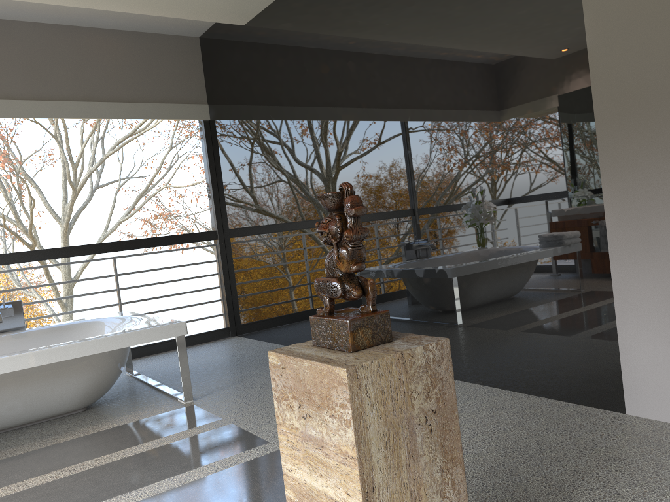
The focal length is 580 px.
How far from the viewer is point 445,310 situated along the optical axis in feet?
11.1

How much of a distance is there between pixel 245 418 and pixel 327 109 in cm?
219

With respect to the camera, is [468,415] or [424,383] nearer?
[424,383]

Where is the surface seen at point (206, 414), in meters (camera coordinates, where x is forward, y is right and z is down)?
(3.32, -0.74, 0.97)

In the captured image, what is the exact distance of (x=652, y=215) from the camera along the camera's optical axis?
7.77 ft

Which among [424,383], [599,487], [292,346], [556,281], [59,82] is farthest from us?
[59,82]

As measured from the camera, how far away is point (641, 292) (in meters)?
2.44

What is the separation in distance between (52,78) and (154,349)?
254 centimetres

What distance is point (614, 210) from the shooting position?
250 cm

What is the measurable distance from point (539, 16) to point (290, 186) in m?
2.43

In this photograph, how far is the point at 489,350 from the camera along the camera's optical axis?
316 centimetres

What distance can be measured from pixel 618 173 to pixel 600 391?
99cm

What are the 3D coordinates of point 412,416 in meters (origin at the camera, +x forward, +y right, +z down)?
(1.23, 0.16, 0.36)

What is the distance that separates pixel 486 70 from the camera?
2.96 m

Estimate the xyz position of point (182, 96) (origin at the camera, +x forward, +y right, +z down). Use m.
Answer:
(5.62, -1.48, -1.44)

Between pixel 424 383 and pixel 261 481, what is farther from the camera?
pixel 261 481

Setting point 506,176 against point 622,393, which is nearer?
point 622,393

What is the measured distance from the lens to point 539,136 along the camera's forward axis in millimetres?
2750

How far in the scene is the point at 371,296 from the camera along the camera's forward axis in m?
1.33

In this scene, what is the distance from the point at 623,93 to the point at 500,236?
91 centimetres

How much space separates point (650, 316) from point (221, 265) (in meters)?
4.17

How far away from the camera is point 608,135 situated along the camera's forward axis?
8.13 ft

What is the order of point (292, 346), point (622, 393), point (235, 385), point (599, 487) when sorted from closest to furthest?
point (292, 346) < point (599, 487) < point (622, 393) < point (235, 385)
